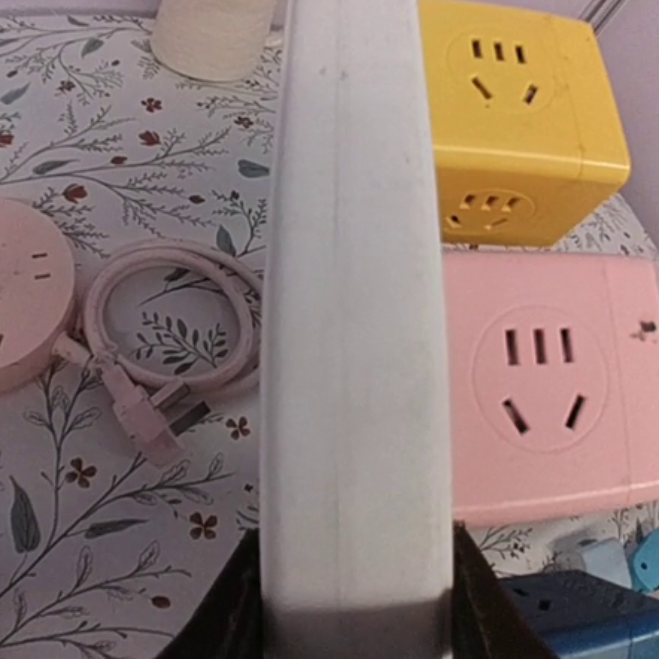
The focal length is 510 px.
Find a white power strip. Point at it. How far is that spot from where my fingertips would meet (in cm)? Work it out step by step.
Where the fingertips would meet: at (357, 551), depth ≈ 9.4 cm
White power strip: at (355, 442), depth ≈ 7.3 cm
Forward = object depth − fingertip depth = 7.3 − 9.4 = -2.1 cm
Right of the fingertips ≈ 0.0 cm
Down from the fingertips ≈ -3.0 cm
Distance = √(forward² + right² + down²) = √((-2.1)² + 0.0² + (-3.0)²) = 3.7 cm
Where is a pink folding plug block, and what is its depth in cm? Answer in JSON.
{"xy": [564, 421], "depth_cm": 9.6}
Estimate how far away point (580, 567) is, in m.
0.26
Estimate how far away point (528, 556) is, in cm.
27.6
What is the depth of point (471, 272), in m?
0.10
